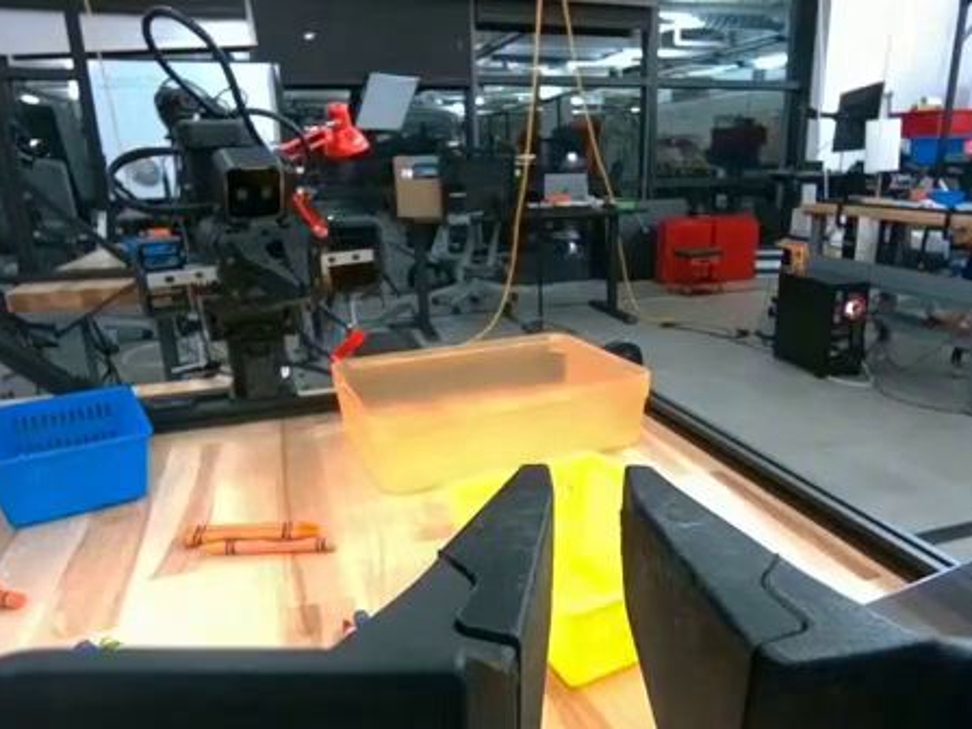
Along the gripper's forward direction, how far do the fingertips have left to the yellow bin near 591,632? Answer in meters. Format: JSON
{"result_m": 0.176}
